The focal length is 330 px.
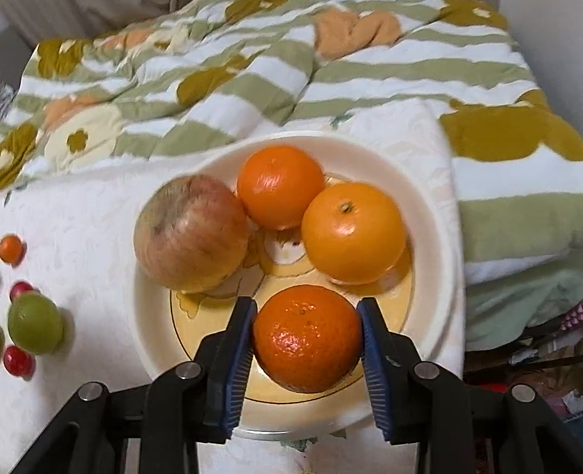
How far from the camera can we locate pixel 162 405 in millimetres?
63

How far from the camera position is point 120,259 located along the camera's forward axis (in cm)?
25.7

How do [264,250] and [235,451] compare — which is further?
[264,250]

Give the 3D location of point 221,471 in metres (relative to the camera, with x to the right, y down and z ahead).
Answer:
(-0.044, 0.143, 0.162)

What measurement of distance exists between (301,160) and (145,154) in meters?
0.51

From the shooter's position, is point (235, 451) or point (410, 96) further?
point (410, 96)

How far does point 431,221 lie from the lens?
177mm

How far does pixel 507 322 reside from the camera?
44.1 cm

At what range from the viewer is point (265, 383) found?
0.18 meters

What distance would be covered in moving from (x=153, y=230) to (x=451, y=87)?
57.4 cm

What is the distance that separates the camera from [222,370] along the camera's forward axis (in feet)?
0.26

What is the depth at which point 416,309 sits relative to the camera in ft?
0.57

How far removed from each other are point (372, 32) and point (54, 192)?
0.70 m

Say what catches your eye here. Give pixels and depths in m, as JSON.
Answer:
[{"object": "reddish apple", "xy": [190, 234], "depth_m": 0.165}, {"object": "cream plate", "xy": [439, 229], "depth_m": 0.171}, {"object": "striped green-and-white quilt", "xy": [357, 83], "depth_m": 0.593}]

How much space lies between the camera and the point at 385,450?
0.486ft

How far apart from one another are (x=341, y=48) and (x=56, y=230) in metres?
0.65

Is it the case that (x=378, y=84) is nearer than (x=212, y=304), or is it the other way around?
(x=212, y=304)

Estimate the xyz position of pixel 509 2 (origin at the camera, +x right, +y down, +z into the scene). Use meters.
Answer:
(0.705, -0.757, 0.696)
